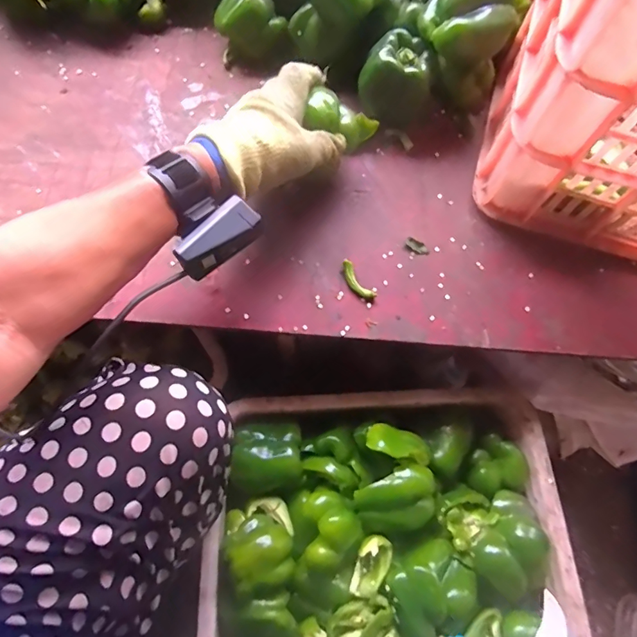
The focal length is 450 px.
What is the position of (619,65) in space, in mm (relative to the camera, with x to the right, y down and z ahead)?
(207, -174, 309)

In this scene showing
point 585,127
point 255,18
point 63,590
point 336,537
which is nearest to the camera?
point 63,590

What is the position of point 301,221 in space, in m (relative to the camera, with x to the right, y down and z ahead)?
(-0.018, -0.101, 0.467)

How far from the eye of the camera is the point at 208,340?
1.604 ft

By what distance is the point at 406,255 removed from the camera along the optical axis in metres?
0.47

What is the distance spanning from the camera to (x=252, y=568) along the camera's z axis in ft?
1.35

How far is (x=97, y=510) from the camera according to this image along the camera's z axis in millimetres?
303

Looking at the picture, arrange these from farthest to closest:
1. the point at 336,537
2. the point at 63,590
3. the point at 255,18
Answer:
the point at 255,18, the point at 336,537, the point at 63,590

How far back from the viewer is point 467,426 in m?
0.52

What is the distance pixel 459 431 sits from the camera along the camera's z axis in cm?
50.9

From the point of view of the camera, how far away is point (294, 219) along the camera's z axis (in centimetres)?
46.6

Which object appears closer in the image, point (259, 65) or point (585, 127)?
point (585, 127)

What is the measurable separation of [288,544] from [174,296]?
10.30 inches

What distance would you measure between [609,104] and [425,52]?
214 millimetres

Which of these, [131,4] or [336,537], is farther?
[131,4]

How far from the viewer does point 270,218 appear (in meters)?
0.46

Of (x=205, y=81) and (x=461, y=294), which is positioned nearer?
(x=461, y=294)

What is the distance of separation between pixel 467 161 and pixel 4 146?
0.51 m

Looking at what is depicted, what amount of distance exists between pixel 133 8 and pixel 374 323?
1.583 feet

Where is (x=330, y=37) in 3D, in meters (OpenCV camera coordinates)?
(0.013, -0.315, 0.503)

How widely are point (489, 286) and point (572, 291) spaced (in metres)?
0.09

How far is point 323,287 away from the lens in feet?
1.47

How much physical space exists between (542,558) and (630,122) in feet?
1.29
